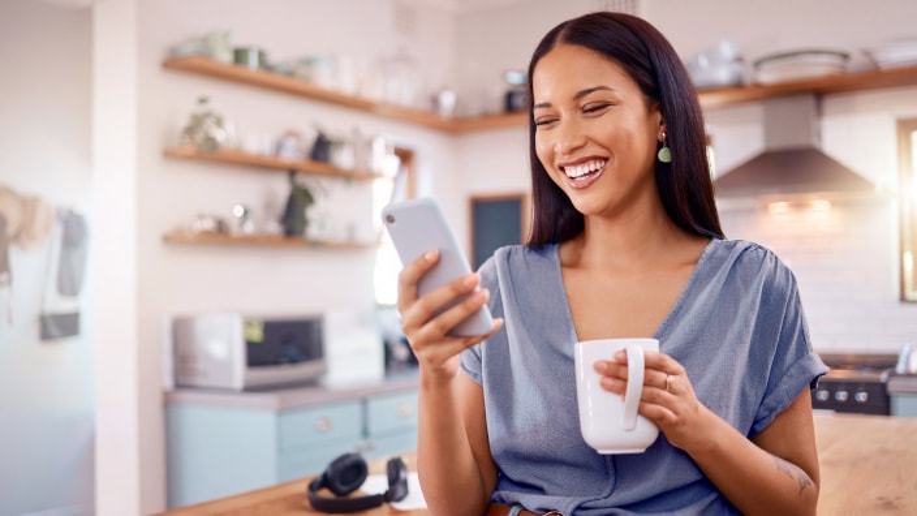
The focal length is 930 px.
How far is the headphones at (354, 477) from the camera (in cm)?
162.3
